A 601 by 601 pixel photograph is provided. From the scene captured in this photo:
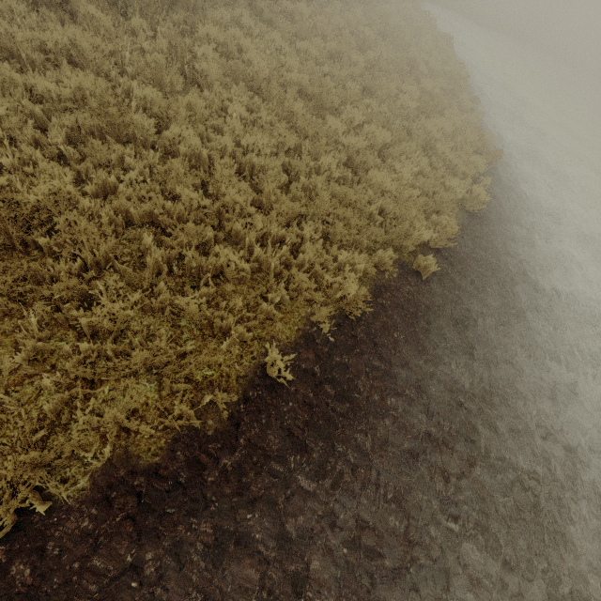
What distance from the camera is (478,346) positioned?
6031mm

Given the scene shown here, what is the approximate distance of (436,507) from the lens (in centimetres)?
406

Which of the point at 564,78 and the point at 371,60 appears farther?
the point at 564,78

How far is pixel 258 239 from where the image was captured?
17.2 ft

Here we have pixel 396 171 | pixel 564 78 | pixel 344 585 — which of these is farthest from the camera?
pixel 564 78

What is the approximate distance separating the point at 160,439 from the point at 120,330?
1.40 m

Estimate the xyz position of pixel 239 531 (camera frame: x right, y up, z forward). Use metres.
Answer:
(-0.64, -2.42, 3.15)

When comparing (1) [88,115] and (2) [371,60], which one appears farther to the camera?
(2) [371,60]

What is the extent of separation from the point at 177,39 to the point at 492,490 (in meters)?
10.2

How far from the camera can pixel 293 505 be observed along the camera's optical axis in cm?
345

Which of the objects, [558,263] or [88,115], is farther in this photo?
[558,263]

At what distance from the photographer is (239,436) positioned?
3590 millimetres

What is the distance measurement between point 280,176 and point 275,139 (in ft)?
2.85

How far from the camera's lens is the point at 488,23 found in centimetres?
3456

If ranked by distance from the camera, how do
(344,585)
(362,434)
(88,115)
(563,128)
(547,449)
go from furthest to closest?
(563,128) > (547,449) > (88,115) > (362,434) > (344,585)

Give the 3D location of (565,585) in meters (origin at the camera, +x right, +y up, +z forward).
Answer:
(3.71, -3.98, 4.20)

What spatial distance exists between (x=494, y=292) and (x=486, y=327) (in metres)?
1.28

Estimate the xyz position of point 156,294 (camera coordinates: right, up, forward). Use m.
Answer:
(-1.89, 0.08, 3.94)

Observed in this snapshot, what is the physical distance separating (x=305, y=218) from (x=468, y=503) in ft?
17.6

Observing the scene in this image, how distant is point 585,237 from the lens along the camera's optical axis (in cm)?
1170

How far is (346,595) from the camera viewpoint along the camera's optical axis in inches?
127

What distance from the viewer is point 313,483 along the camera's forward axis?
3.64 m

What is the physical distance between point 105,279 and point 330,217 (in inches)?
149
